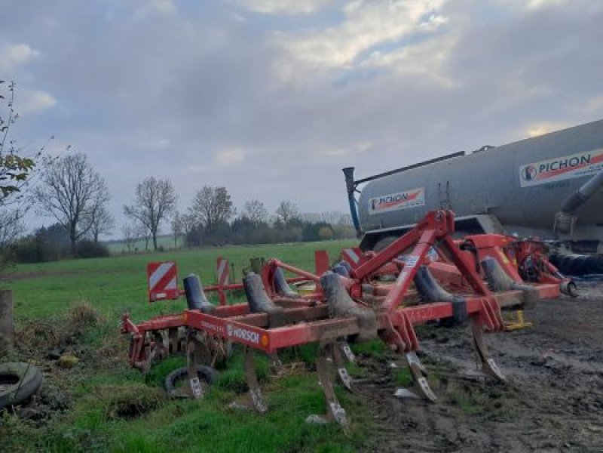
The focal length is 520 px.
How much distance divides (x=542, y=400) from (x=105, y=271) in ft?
104

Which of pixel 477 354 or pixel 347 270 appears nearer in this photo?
pixel 477 354

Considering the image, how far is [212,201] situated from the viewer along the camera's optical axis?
2680 inches

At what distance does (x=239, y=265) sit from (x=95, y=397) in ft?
64.6

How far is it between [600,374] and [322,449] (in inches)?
114

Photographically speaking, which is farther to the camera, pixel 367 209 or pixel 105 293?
pixel 105 293

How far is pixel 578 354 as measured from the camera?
5.39 meters

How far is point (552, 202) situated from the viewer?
9.53 m

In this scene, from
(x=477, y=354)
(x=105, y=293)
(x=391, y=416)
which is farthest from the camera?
(x=105, y=293)

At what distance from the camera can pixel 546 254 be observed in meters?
7.95

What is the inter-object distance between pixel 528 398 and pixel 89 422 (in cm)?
340

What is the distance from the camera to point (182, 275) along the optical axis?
2586cm

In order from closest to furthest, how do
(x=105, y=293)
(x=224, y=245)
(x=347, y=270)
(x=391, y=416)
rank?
(x=391, y=416)
(x=347, y=270)
(x=105, y=293)
(x=224, y=245)

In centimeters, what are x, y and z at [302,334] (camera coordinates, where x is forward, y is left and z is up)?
(340, -1, -70)

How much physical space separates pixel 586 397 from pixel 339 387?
1.95 metres

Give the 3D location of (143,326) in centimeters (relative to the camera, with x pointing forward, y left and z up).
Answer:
(525, 158, -100)

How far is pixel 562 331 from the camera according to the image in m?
6.46

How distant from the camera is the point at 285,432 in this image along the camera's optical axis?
3594 millimetres

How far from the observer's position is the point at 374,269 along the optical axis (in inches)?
180

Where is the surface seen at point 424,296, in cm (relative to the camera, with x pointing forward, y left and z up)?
(432, -102, -58)

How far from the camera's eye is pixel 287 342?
3.34 m

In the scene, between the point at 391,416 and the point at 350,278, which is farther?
the point at 350,278

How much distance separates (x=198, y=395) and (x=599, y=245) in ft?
26.4
